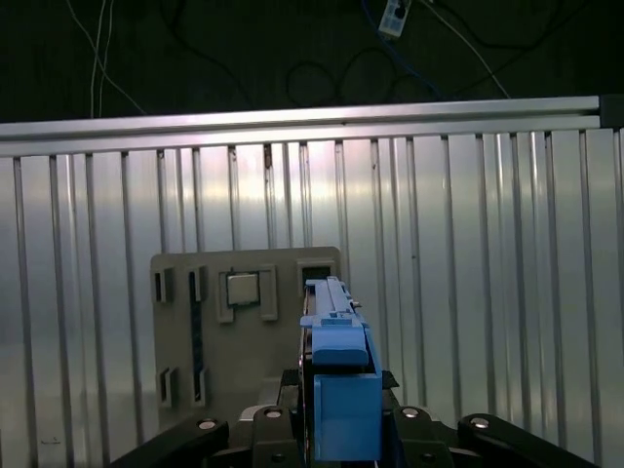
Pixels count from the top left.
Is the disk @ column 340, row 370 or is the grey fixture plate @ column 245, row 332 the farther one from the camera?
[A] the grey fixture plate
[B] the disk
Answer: [A]
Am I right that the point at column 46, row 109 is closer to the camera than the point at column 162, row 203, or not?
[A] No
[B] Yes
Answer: [A]
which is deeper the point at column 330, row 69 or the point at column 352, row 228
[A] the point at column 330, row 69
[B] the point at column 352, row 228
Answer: [A]
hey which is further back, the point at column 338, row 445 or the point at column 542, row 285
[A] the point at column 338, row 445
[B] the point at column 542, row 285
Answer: [B]
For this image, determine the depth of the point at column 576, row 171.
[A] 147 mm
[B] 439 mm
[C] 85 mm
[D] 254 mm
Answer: [B]
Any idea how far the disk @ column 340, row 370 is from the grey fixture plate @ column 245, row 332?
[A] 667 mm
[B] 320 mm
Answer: [B]
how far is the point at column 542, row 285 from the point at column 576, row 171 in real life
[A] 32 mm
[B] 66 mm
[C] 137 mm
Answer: [C]
